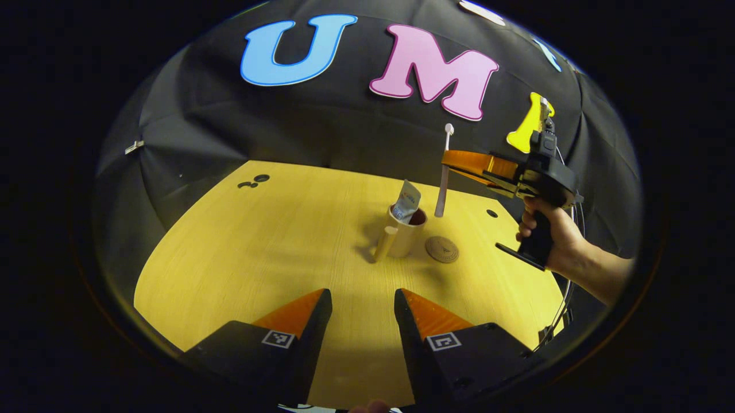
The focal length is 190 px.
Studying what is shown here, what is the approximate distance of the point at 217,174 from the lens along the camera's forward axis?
511 mm

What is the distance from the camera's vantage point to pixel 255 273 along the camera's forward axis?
0.894 feet

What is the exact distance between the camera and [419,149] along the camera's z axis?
55.5 cm

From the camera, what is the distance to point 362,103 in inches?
17.13

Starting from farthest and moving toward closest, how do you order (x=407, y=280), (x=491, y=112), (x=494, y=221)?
(x=494, y=221), (x=491, y=112), (x=407, y=280)

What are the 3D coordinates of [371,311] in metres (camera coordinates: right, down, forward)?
(0.009, 0.188, 0.261)

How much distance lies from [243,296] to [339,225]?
0.27m

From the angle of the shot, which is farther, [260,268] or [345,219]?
[345,219]

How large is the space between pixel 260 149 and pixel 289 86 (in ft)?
0.92

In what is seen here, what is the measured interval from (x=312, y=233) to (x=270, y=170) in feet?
1.22

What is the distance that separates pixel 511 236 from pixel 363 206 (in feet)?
1.76

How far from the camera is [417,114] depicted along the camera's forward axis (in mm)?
453

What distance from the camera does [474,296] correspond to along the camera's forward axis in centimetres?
30.1

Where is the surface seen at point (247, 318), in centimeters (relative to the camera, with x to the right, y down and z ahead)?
(-18.9, 19.6, 19.8)

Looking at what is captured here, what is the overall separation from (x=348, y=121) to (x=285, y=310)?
53.7 cm

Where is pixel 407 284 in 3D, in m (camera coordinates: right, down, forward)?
(0.078, 0.159, 0.317)

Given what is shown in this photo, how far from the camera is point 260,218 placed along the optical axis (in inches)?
15.23

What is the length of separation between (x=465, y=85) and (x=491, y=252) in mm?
554

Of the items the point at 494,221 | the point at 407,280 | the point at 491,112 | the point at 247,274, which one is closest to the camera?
the point at 247,274

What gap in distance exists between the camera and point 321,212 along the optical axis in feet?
1.48

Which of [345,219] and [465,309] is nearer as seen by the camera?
[465,309]

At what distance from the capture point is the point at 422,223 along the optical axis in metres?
0.34

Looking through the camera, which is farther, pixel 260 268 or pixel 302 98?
pixel 302 98
